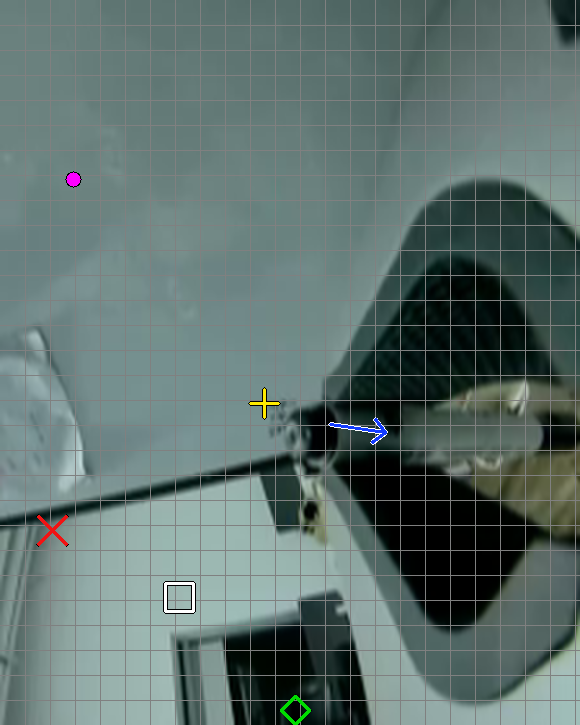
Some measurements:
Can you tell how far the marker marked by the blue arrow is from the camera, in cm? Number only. 9.7
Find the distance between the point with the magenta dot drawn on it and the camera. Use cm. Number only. 25.2
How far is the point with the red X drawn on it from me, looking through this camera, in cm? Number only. 243.6
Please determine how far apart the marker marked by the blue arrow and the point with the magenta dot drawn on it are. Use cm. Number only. 28.2
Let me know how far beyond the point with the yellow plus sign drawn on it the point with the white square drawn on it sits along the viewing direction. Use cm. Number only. 170.0
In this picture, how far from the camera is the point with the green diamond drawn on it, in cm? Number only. 105.0
